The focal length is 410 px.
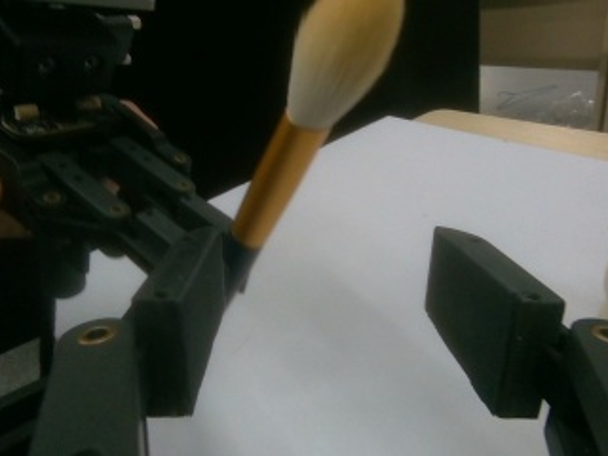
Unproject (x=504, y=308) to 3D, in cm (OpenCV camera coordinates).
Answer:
(3.7, 1.5, 7.7)

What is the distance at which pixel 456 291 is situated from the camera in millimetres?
93

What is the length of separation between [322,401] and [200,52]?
81.3cm

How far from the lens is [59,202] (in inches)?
5.74

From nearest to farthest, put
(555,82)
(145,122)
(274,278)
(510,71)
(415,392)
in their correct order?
(145,122) < (415,392) < (274,278) < (555,82) < (510,71)

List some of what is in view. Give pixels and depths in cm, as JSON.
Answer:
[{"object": "brush", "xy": [289, 171], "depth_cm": 11.6}]

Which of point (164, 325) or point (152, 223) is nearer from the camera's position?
point (164, 325)

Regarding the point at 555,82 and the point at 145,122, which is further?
the point at 555,82

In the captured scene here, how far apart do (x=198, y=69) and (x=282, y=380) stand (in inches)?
30.41

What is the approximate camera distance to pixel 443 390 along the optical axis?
0.772ft

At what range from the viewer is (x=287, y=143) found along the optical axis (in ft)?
0.37

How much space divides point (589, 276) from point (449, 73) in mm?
1149

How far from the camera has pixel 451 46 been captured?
125.0 centimetres

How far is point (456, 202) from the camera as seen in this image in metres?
0.39

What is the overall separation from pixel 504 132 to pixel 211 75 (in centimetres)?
61.4

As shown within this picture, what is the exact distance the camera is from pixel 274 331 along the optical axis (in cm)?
30.5

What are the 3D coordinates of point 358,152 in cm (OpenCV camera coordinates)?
(6.9, -9.6, 53.1)

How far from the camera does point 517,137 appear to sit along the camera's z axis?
510mm
